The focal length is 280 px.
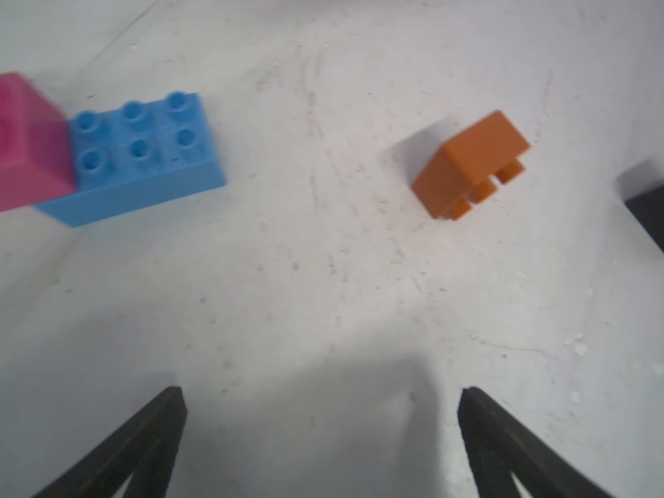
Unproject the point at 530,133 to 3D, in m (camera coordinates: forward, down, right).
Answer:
(0.153, -0.058, 0.107)

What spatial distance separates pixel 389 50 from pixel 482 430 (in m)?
0.173

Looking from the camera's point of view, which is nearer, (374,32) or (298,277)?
(298,277)

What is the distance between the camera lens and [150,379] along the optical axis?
9.9cm

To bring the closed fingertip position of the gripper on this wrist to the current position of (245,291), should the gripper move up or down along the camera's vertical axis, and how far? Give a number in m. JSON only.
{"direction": "up", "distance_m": 0.033}

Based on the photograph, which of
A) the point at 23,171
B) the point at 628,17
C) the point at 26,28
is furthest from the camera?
the point at 628,17

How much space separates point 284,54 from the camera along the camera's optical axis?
148 millimetres

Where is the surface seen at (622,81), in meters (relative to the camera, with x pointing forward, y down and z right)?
(0.174, -0.096, 0.178)

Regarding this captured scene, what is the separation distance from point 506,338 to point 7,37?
0.267 meters

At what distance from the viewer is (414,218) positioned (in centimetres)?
13.0

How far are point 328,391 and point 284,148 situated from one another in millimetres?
101

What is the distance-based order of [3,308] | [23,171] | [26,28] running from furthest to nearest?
[26,28]
[3,308]
[23,171]

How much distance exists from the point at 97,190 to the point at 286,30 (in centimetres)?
12.4

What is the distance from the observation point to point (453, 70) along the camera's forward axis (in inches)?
6.28

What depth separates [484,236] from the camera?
13.2 cm

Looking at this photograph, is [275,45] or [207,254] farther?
[275,45]

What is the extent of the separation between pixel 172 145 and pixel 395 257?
99 millimetres

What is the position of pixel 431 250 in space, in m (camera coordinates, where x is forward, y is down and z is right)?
(0.127, 0.001, 0.045)

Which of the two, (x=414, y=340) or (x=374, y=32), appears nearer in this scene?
(x=414, y=340)

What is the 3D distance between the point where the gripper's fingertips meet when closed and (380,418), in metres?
0.024

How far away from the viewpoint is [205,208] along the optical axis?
0.391 ft

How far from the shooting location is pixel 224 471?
0.310ft

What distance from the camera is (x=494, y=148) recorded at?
107 millimetres

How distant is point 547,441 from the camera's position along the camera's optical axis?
110 mm

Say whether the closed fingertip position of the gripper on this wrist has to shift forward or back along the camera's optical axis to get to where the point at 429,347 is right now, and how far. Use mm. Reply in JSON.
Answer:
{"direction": "forward", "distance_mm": 19}

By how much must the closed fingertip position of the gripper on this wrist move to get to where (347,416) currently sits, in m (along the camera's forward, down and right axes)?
(0.008, 0.008, 0.008)

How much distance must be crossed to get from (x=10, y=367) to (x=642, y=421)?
0.785ft
